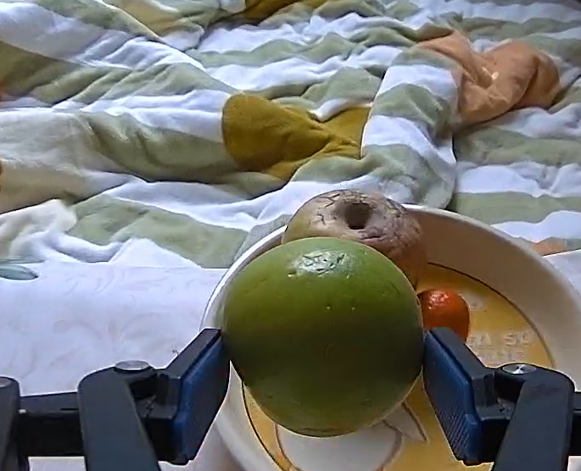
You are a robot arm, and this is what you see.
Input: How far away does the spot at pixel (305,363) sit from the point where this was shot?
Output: around 5.2 in
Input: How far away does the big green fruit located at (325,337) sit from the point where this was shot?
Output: around 5.1 in
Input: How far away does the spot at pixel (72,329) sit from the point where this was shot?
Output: around 13.0 in
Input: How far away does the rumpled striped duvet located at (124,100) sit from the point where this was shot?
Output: around 30.4 in
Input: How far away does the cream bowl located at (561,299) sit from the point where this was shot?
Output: around 12.4 in
